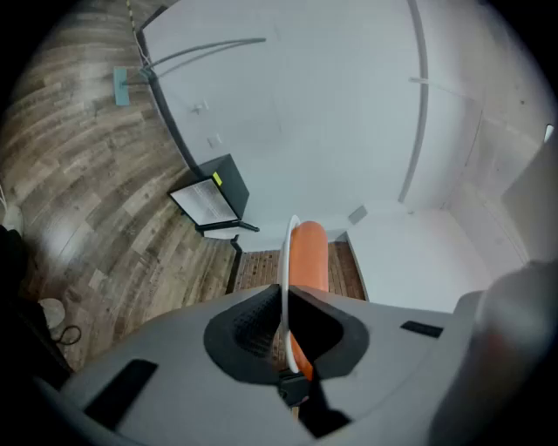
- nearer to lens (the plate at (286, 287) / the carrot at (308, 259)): the plate
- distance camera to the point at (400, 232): 115 centimeters
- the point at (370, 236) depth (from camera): 124 centimeters
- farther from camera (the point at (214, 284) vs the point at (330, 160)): the point at (214, 284)
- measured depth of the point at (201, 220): 109 centimeters
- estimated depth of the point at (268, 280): 135 centimeters
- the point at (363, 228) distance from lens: 132 centimeters
